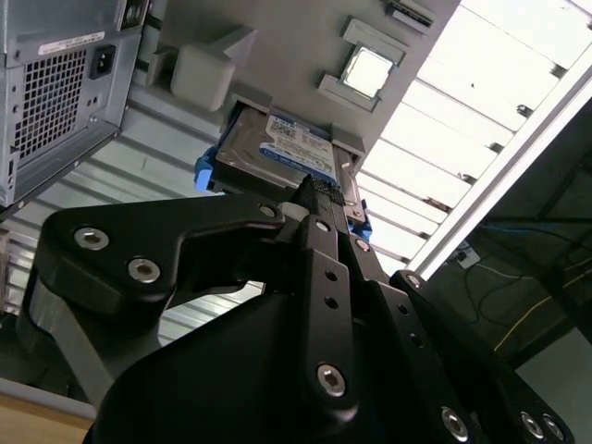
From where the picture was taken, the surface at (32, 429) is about 5 ft away.
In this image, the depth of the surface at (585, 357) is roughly 5 ft.
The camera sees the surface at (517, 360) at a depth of 6 ft.
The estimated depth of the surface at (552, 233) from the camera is 4 ft.
